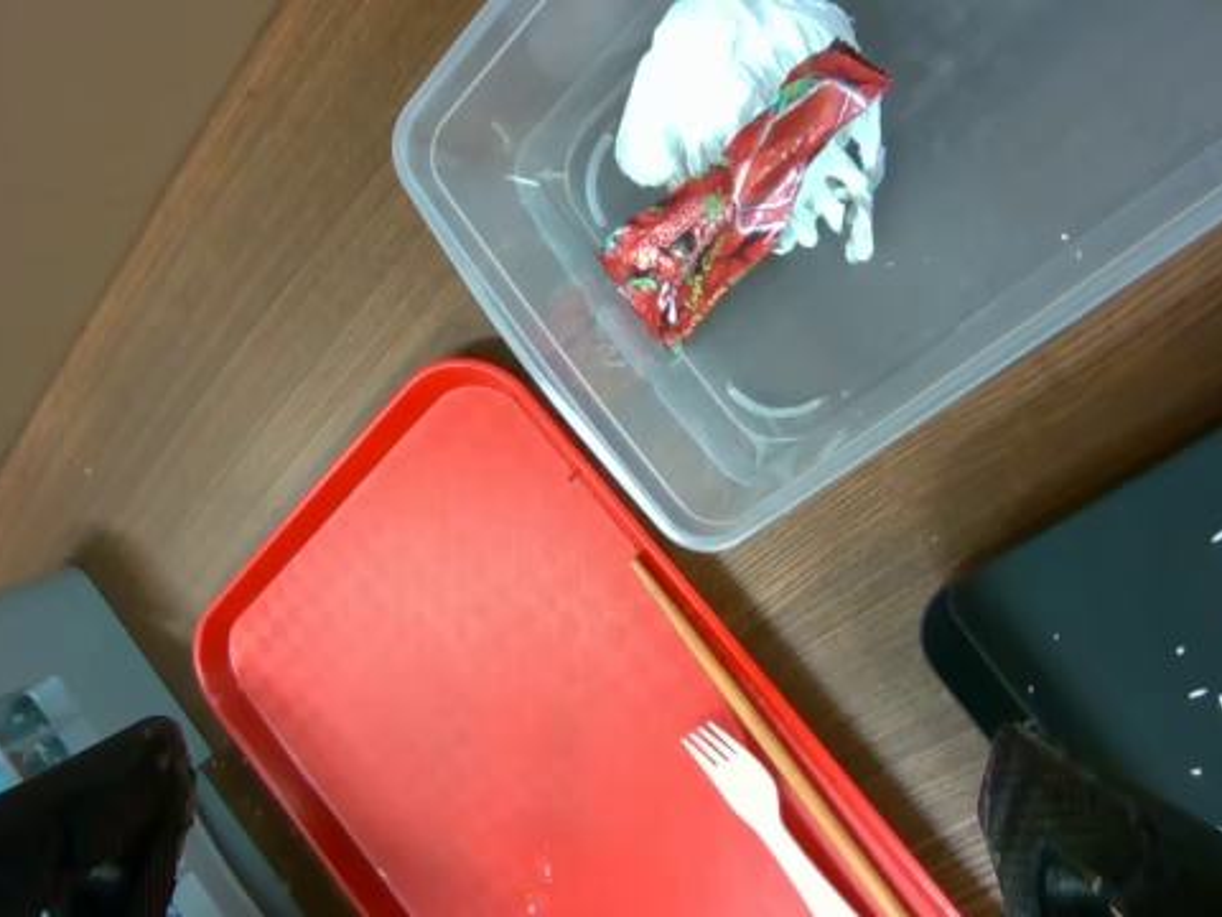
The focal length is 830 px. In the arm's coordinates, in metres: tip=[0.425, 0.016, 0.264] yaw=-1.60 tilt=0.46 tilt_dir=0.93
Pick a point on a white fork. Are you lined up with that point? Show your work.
White fork: at (737, 773)
Spot straight below the gripper: (805, 479)
Gap right in the picture ≈ -0.036 m
Gap up in the picture ≈ -0.157 m
Picture right, in the arm's axes = (cos(yaw), sin(yaw)) = (cos(-1.60), sin(-1.60)) = (-0.029, -1.000)
Picture up, in the arm's axes = (-sin(yaw), cos(yaw)) = (1.000, -0.029)
Move = gap right × picture right + gap up × picture up = -0.036 × (-0.029, -1.000) + (-0.157) × (1.000, -0.029) = (-0.156, 0.041) m
Goal = tip + move = (0.425, 0.016) + (-0.156, 0.041) = (0.269, 0.057) m
Length of the move = √((-0.156)² + 0.041²) = 0.161 m
Lined up (within 0.02 m)? 0.161 ≥ 0.02, so no
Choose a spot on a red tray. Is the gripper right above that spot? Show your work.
Red tray: at (459, 691)
Spot straight below the gripper: (805, 479)
Gap right in the picture ≈ -0.188 m
Gap up in the picture ≈ -0.148 m
Picture right, in the arm's axes = (cos(yaw), sin(yaw)) = (cos(-1.60), sin(-1.60)) = (-0.029, -1.000)
Picture up, in the arm's axes = (-sin(yaw), cos(yaw)) = (1.000, -0.029)
Move = gap right × picture right + gap up × picture up = -0.188 × (-0.029, -1.000) + (-0.148) × (1.000, -0.029) = (-0.143, 0.192) m
Goal = tip + move = (0.425, 0.016) + (-0.143, 0.192) = (0.282, 0.208) m
Length of the move = √((-0.143)² + 0.192²) = 0.239 m
Lined up (within 0.02 m)? 0.239 ≥ 0.02, so no
